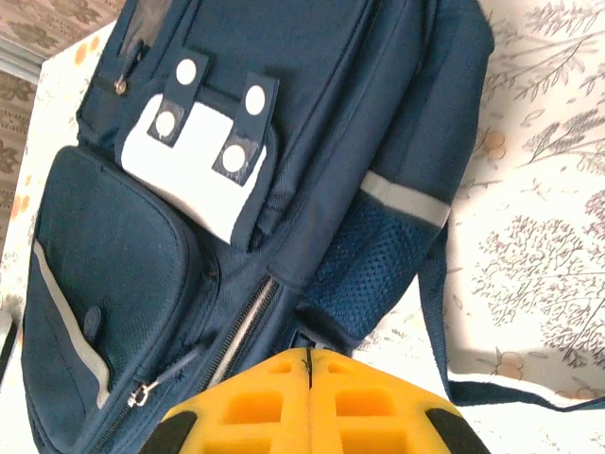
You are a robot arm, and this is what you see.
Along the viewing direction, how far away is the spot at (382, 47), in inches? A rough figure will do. 7 inches.
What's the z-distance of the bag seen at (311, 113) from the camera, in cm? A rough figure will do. 19 centimetres.
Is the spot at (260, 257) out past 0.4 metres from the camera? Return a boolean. False
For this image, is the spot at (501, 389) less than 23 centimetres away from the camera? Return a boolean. True
